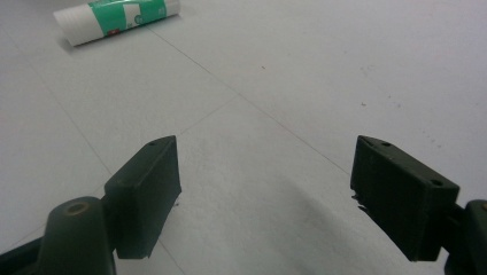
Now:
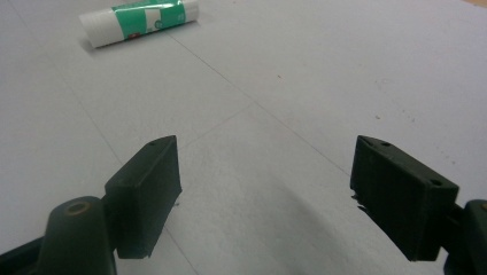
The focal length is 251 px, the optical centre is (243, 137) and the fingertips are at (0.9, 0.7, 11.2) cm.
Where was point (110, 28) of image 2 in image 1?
[88, 25]
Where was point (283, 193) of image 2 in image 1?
[273, 186]
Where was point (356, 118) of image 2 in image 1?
[342, 106]
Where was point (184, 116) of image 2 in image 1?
[166, 112]
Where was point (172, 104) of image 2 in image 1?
[155, 101]
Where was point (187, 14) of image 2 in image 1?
[168, 7]
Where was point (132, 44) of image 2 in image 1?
[112, 41]
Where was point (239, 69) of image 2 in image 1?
[222, 61]
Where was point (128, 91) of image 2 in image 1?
[108, 89]
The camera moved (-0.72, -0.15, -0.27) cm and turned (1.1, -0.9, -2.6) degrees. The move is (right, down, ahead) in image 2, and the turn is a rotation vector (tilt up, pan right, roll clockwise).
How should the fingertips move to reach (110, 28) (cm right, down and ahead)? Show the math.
Match in image 1: (88, 25)
Lens distortion: small, but the point shifts too little to triangulate reliably
Estimated depth ≈ 19.6 cm
Right of the camera = (x - centre x) · depth / focal length = (110 - 243) · 19.6 / 251 = -10.4 cm
Down from the camera = (y - centre y) · depth / focal length = (28 - 137) · 19.6 / 251 = -8.5 cm
Offset = (right, down, depth) - fingertips = (-10.4, -8.5, 19.6) - (0.9, 0.7, 11.2) = (-11.3, -9.2, 8.4) cm
Between the fingers? no
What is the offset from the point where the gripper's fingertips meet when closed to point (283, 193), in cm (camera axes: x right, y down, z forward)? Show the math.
Match in image 1: (273, 186)
Lens distortion: small
With the camera's turn undone = (273, 186) rotated by (-1.1, 0.9, 2.6) degrees = (275, 193)
Shift in x = 275 - 283 = -8 px, too small to triangulate
Estimated depth ≈ 13.4 cm
Right of the camera = (x - centre x) · depth / focal length = (283 - 243) · 13.4 / 251 = 2.1 cm
Down from the camera = (y - centre y) · depth / focal length = (193 - 137) · 13.4 / 251 = 3.0 cm
Offset = (right, down, depth) - fingertips = (2.1, 3.0, 13.4) - (0.9, 0.7, 11.2) = (1.2, 2.3, 2.2) cm
Between the fingers? no
